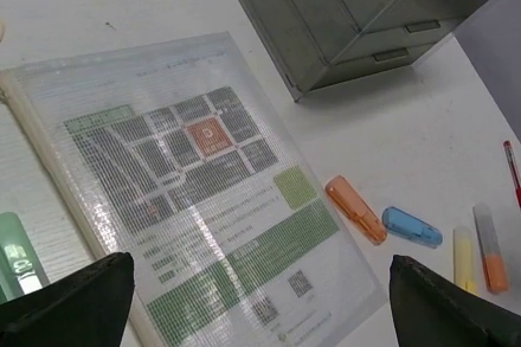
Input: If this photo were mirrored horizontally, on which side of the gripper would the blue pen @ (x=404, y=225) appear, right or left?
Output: left
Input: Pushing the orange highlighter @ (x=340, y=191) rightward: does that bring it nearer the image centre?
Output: no
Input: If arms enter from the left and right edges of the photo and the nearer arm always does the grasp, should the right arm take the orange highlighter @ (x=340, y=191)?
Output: yes
